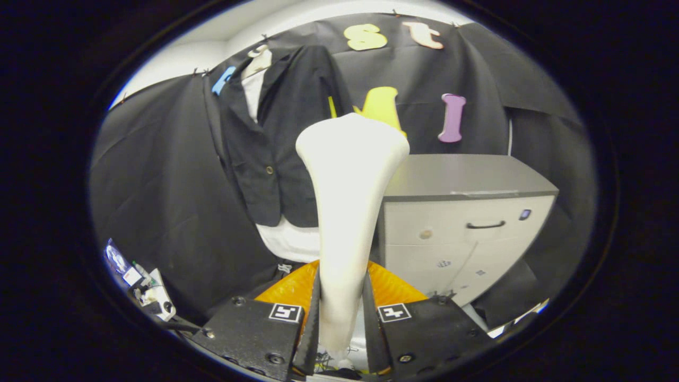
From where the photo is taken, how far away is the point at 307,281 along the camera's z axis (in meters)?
0.101

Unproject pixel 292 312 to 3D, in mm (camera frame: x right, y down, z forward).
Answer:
(-25, 65, 59)

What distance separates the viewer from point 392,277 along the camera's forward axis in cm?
10.2

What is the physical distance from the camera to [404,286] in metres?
0.090

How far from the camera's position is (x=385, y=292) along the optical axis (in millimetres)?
85

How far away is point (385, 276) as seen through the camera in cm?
10.4

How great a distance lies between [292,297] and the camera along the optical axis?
0.079 metres

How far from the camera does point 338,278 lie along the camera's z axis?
98 mm

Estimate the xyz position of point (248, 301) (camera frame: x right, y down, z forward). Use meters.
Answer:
(-0.050, 0.065, 0.060)

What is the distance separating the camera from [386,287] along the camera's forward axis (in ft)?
0.297

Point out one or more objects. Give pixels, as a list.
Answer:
- dark jacket [278, 143]
- white shirt [289, 239]
- white garment steamer [350, 181]
- grey-topped white cabinet [461, 223]
